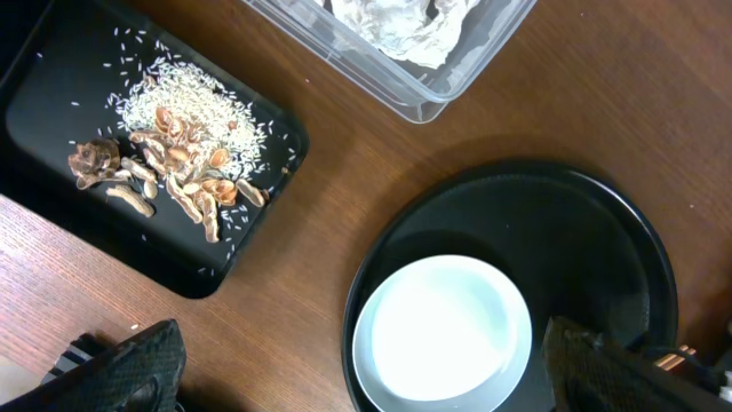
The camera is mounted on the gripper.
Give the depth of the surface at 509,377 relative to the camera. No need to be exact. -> around 393 mm
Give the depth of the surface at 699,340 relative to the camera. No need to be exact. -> around 432 mm
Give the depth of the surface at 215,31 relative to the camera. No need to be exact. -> around 340 mm
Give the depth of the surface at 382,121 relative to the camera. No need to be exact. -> around 366 mm
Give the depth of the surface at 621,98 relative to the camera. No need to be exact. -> around 392 mm
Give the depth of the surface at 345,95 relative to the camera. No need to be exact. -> around 359 mm
